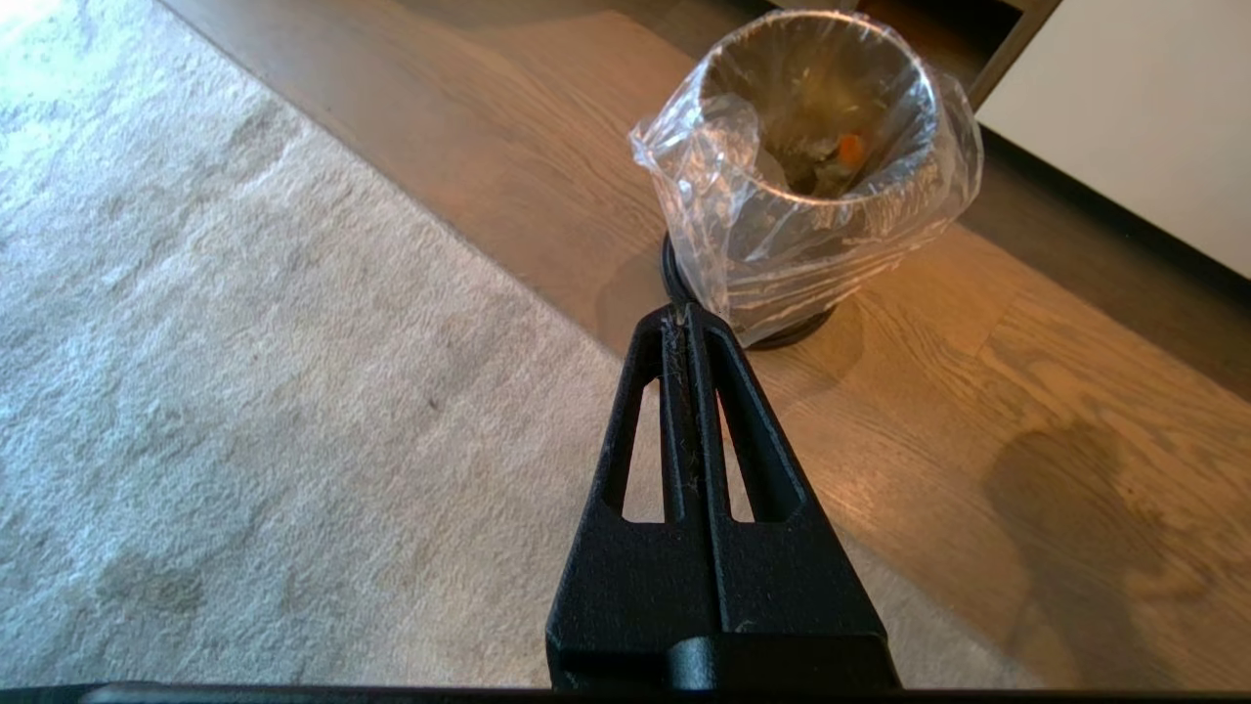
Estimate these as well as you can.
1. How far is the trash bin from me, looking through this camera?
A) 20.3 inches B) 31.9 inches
A
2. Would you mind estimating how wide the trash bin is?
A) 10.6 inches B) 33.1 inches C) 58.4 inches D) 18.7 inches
A
